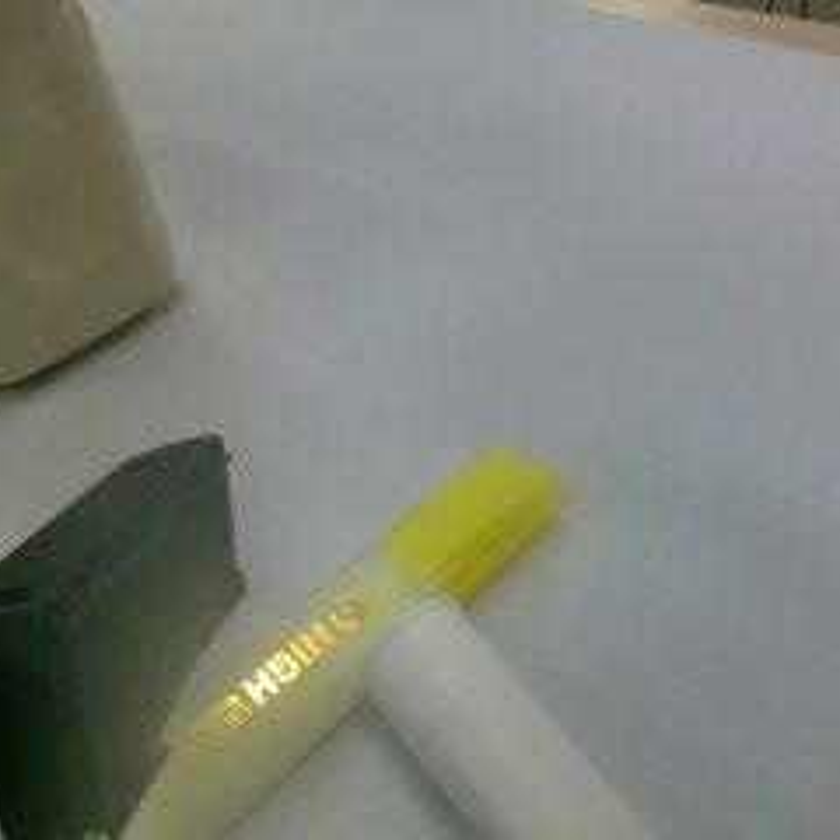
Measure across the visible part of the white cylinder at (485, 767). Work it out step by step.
Actual span ≈ 2.2 cm
Edge pixels: (451, 797), (546, 714)
Apparent span = √((546 - 451)² + (797 - 714)²) = 126 px
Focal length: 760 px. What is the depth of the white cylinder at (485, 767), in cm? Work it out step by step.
Depth = focal length · actual span / apparent span = 760 · 2.2 / 126 = 13.3 cm
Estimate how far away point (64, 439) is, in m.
0.217
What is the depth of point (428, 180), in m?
0.309
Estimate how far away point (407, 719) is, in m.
0.140
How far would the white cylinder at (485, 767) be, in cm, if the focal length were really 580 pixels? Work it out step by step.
Depth = focal length · actual span / apparent span = 580 · 2.2 / 126 = 10.1 cm
